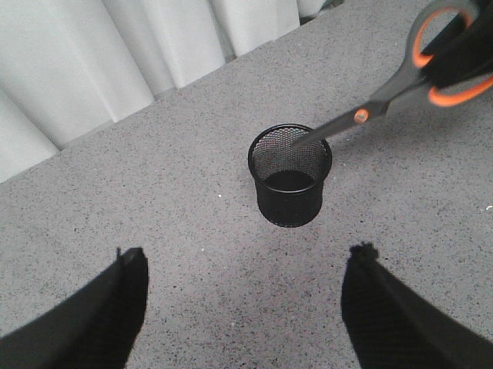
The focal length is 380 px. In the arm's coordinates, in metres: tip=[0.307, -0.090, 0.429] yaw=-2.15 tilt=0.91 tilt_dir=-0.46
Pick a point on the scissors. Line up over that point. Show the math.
Scissors: pixel (400, 86)
Spot straight below the gripper: (278, 364)
Gap right in the picture ~ 0.107 m
Gap up in the picture ~ 0.182 m
Picture right, in the arm's axes = (cos(yaw), sin(yaw)) = (cos(-2.15), sin(-2.15)) = (-0.547, -0.837)
Picture up, in the arm's axes = (-sin(yaw), cos(yaw)) = (0.837, -0.547)
Move = gap right * picture right + gap up * picture up = 0.107 * (-0.547, -0.837) + 0.182 * (0.837, -0.547) = (0.094, -0.189) m
Target = tip + move = (0.307, -0.090) + (0.094, -0.189) = (0.401, -0.279) m
Distance to move = sqrt(0.094**2 + (-0.189)**2) = 0.211 m
Already lined up (within 0.02 m)? 0.211 >= 0.02, so no
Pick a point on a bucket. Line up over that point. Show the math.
Bucket: pixel (290, 175)
Spot straight below the gripper: (278, 364)
Gap right in the picture ~ 0.022 m
Gap up in the picture ~ 0.215 m
Picture right, in the arm's axes = (cos(yaw), sin(yaw)) = (cos(-2.15), sin(-2.15)) = (-0.547, -0.837)
Picture up, in the arm's axes = (-sin(yaw), cos(yaw)) = (0.837, -0.547)
Move = gap right * picture right + gap up * picture up = 0.022 * (-0.547, -0.837) + 0.215 * (0.837, -0.547) = (0.168, -0.136) m
Target = tip + move = (0.307, -0.090) + (0.168, -0.136) = (0.475, -0.226) m
Distance to move = sqrt(0.168**2 + (-0.136)**2) = 0.216 m
Already lined up (within 0.02 m)? 0.216 >= 0.02, so no
